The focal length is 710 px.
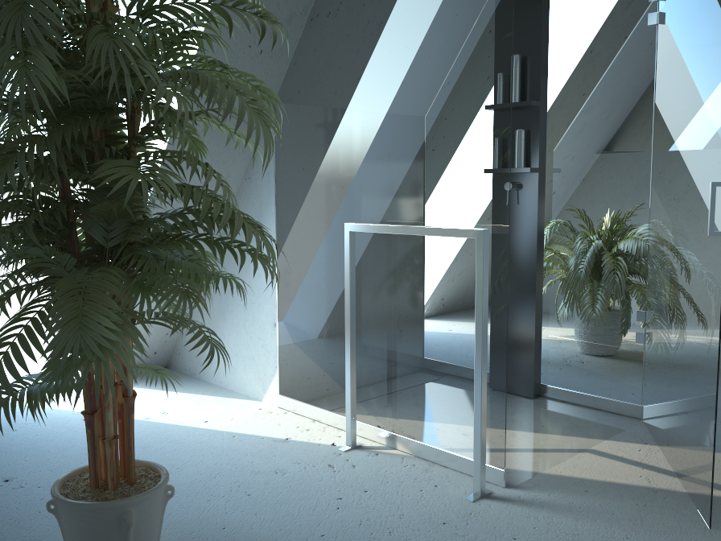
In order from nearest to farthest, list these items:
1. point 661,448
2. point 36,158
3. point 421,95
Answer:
1. point 36,158
2. point 421,95
3. point 661,448

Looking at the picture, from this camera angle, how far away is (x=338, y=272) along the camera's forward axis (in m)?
2.88

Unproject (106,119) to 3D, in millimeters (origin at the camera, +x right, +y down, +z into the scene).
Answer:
(-597, -355, 1666)

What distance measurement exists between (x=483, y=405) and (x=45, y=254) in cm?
137

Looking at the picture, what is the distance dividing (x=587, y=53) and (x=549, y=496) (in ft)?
6.18

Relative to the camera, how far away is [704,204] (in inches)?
86.3

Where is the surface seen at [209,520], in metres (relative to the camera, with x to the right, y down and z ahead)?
(-0.45, 0.75, 2.14)

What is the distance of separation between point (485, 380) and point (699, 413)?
653 mm

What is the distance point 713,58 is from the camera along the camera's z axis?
6.96 ft

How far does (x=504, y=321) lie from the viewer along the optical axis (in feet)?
7.61

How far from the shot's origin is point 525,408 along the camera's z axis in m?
3.24

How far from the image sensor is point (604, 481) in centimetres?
243

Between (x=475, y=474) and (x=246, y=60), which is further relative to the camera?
(x=246, y=60)

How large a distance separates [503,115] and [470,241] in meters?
0.42

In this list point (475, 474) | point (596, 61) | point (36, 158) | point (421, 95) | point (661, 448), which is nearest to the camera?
point (36, 158)

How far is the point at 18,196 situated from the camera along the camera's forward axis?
4.97ft

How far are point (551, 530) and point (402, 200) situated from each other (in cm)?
120

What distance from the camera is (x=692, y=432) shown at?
2285 millimetres

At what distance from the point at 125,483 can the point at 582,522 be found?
131 cm

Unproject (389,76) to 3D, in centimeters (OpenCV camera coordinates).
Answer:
(11, -71, 259)

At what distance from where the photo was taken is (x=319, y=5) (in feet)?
9.27

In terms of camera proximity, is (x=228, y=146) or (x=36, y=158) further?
(x=228, y=146)

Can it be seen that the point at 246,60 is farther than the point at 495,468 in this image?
Yes
